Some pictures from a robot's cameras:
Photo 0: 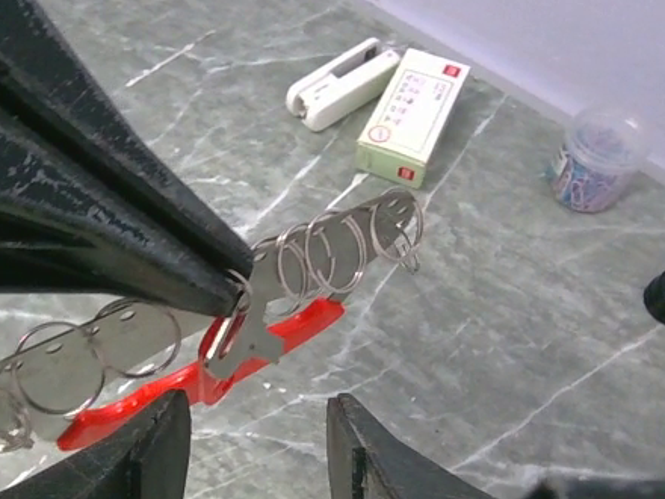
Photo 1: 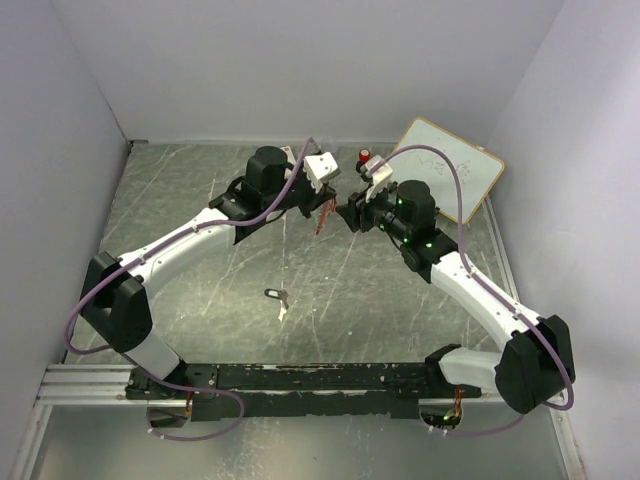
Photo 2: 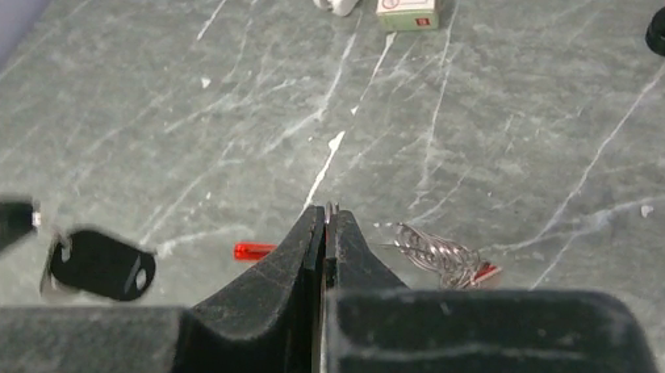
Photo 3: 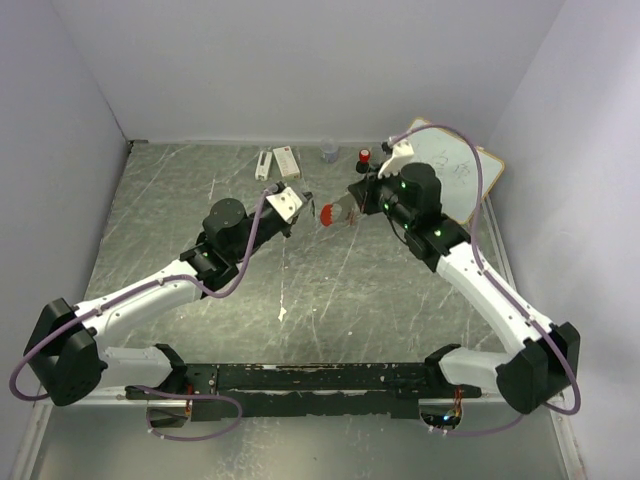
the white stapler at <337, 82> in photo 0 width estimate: 44mm
